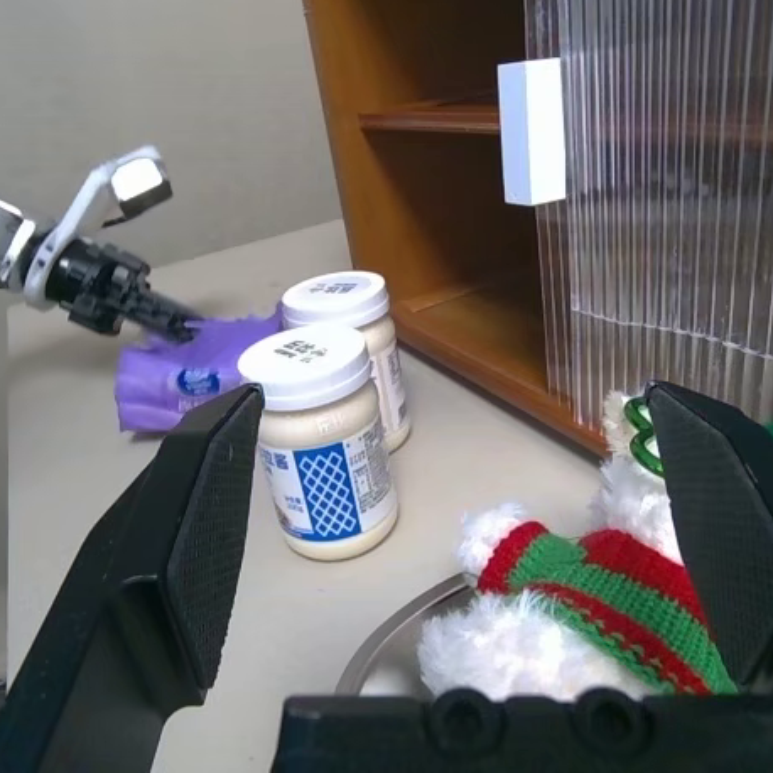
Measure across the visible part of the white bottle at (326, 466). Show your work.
Physical size ≈ 10.5 cm
Endpoints: (296, 330), (347, 557)
Size in the image = √((347 - 296)² + (557 - 330)²) = 233 px
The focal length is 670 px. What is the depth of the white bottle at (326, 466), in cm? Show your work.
Depth = focal length · physical size / size in the image = 670 · 10.5 / 233 = 30.2 cm
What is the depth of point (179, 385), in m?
0.379
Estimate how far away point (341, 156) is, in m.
0.448
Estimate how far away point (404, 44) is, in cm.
43.2
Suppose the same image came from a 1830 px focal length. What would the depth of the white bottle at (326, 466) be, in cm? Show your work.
Depth = focal length · physical size / size in the image = 1830 · 10.5 / 233 = 82.5 cm
